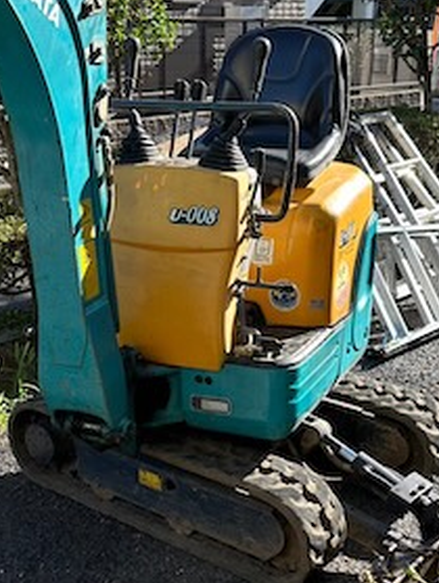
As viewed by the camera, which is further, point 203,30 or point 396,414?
point 203,30

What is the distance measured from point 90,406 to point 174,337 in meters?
0.48

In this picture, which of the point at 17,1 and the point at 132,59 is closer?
the point at 17,1

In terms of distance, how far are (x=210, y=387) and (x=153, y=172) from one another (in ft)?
3.14

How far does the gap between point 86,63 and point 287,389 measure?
1531mm

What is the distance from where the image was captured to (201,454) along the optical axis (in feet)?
13.4

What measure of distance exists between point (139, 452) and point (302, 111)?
194 centimetres

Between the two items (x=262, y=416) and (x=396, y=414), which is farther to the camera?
(x=396, y=414)

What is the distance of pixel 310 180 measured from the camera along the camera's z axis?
179 inches

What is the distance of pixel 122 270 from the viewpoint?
413 cm

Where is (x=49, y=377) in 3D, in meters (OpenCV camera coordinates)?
(-0.77, 0.39, 4.18)

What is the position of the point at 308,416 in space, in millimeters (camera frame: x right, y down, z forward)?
(435, 613, 4481)

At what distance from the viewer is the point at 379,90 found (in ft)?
54.9

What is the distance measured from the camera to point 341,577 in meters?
4.10

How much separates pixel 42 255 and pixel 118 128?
7.23 metres

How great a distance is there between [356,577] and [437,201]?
5.21m

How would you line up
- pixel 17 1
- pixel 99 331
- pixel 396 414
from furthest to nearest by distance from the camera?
1. pixel 396 414
2. pixel 99 331
3. pixel 17 1

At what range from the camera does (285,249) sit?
14.4 ft

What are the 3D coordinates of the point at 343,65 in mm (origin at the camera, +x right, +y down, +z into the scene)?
(627, -1123, 4850)

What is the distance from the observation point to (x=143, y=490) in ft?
13.7

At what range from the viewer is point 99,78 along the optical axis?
3817 mm

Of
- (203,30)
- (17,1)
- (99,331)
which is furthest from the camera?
(203,30)

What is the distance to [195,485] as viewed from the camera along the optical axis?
13.1ft
